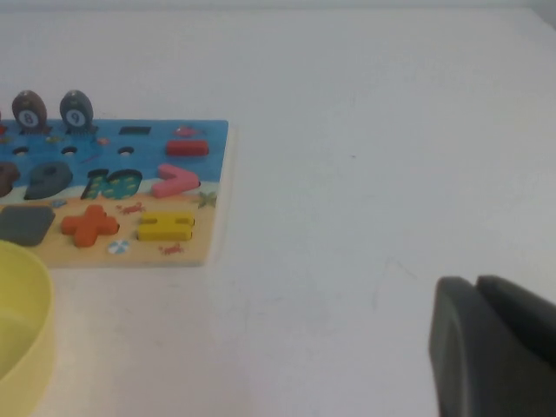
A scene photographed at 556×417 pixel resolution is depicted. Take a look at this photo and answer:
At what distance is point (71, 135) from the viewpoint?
0.45 meters

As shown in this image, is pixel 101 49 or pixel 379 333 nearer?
pixel 379 333

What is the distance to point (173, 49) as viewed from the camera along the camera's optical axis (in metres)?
0.61

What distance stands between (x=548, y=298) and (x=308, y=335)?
0.14 meters

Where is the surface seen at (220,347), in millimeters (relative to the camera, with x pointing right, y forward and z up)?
(-26, 273, -69)

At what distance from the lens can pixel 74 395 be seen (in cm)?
25.4

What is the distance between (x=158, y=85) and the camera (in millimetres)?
536

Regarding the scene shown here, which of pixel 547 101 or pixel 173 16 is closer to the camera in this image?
pixel 547 101

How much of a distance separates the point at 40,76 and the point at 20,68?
39mm

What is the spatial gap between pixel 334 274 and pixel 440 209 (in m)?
0.10

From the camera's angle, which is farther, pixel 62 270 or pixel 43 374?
pixel 62 270

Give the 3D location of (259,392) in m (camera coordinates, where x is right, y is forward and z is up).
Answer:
(-0.005, 0.252, -0.085)

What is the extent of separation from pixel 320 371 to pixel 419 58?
415 millimetres

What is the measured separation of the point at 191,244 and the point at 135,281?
41mm

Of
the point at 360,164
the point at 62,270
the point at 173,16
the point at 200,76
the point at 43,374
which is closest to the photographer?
the point at 43,374

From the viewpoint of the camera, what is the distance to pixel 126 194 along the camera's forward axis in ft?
1.23

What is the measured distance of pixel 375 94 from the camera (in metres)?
0.50

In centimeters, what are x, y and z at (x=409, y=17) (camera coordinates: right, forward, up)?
(17.6, 67.1, 25.0)

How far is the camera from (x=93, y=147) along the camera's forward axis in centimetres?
43.0

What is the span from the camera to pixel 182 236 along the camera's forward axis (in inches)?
13.03

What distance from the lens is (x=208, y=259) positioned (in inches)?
12.80

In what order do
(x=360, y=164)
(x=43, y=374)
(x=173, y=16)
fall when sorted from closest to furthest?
1. (x=43, y=374)
2. (x=360, y=164)
3. (x=173, y=16)

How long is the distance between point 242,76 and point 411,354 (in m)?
0.37
